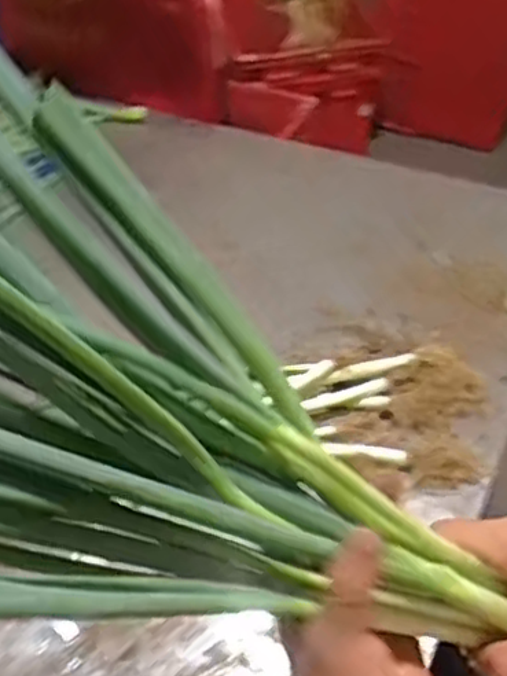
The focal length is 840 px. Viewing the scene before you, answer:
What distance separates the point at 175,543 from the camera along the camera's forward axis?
36.4cm

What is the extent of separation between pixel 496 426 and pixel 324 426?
0.168m

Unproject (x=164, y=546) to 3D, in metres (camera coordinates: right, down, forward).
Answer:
(-0.039, 0.092, 0.366)

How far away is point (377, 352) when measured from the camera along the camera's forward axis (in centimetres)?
88.3

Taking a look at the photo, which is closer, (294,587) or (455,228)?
(294,587)

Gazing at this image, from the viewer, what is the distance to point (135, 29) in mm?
1346

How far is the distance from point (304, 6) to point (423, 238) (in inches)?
15.47

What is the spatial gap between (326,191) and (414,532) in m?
0.723

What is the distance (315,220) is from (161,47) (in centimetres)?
49.2

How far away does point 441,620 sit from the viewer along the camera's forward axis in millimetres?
387

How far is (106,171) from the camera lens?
1.273ft

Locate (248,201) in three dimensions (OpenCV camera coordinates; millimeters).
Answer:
(-6, -169, 1062)

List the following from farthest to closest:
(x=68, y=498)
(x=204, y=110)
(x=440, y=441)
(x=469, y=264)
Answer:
(x=204, y=110), (x=469, y=264), (x=440, y=441), (x=68, y=498)

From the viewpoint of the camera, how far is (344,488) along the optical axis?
0.383m

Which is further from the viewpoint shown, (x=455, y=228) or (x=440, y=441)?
(x=455, y=228)

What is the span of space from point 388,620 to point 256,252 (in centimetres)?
69.4

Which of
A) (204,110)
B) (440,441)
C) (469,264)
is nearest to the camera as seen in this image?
(440,441)

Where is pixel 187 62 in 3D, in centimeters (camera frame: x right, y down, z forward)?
(-10.3, -43.5, 136.8)

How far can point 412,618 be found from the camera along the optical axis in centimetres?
38.5

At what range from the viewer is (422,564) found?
0.382m

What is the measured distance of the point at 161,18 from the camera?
131.4 cm

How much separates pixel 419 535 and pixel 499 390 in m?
0.498

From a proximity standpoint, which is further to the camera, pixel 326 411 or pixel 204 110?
pixel 204 110
